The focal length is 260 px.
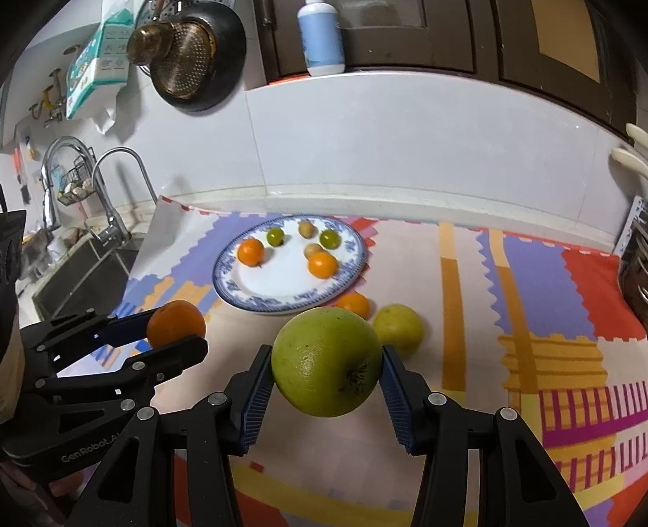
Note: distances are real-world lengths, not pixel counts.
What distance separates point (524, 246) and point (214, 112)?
57.5 cm

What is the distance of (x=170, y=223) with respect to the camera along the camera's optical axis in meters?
0.463

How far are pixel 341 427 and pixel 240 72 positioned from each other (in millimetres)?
489

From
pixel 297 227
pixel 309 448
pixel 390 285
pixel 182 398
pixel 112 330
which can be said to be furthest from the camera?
pixel 297 227

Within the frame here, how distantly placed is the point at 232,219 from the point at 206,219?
0.071 metres

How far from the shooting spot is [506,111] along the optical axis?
23.9 cm

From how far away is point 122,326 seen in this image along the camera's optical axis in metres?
0.126

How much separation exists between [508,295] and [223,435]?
330 millimetres

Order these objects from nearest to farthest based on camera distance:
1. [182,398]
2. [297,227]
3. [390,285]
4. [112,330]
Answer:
1. [112,330]
2. [182,398]
3. [390,285]
4. [297,227]

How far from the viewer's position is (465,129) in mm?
284

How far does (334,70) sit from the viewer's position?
30.2 centimetres

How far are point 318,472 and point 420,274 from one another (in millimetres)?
254

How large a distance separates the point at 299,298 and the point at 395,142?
0.855 ft

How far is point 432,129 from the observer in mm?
304

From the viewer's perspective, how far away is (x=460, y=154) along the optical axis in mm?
311

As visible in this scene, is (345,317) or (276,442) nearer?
(345,317)

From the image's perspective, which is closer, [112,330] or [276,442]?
[112,330]

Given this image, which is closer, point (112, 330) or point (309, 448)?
point (112, 330)

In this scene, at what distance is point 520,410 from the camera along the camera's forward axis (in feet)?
0.496

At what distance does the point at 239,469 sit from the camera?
15.1 cm

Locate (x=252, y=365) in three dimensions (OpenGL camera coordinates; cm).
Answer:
(-2.9, -4.0, -9.3)

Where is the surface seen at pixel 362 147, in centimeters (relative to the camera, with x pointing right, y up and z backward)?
(5.8, 17.7, -35.8)

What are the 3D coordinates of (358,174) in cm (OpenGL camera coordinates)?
(5.4, 14.3, -39.0)
